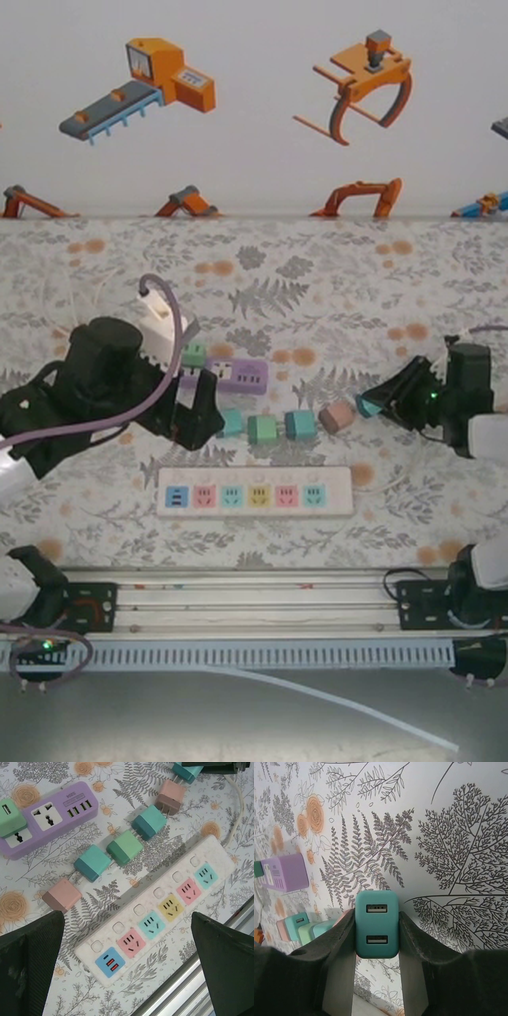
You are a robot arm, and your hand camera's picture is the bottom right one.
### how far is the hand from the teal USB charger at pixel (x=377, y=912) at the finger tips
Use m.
Roughly 0.028 m.

